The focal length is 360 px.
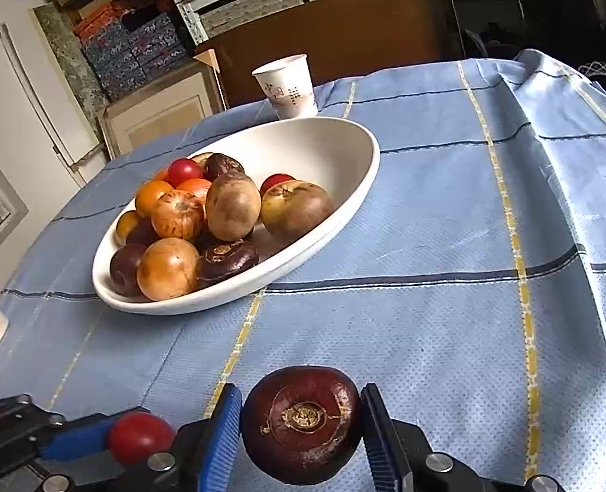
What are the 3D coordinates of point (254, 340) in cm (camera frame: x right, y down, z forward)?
(-2.8, 5.4, 20.3)

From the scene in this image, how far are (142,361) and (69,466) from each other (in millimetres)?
92

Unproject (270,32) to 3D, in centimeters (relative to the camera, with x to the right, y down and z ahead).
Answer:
(-11.2, -77.8, 114.7)

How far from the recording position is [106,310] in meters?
0.28

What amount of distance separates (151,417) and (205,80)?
1352 millimetres

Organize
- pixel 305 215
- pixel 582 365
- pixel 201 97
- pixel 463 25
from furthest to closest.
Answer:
1. pixel 201 97
2. pixel 463 25
3. pixel 305 215
4. pixel 582 365

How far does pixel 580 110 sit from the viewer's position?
0.28m

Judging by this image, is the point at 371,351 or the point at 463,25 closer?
the point at 371,351

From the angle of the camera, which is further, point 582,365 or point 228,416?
point 582,365

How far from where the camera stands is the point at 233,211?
217 millimetres

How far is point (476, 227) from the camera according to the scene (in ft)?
0.71

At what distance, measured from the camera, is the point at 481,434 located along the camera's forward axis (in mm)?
121

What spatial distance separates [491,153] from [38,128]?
5.415ft

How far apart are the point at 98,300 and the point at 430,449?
317mm

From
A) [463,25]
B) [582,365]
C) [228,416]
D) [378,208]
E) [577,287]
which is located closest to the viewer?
[228,416]

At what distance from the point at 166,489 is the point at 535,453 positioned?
5.22 inches

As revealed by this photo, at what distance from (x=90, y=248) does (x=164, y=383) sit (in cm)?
28.6

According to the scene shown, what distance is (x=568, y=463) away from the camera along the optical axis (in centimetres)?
9.1

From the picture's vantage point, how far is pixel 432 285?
19.2 cm

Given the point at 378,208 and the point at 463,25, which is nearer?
the point at 378,208

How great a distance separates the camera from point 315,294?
21.5 cm

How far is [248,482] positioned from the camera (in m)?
0.14

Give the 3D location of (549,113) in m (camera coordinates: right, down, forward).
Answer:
(0.250, -0.148, 0.296)
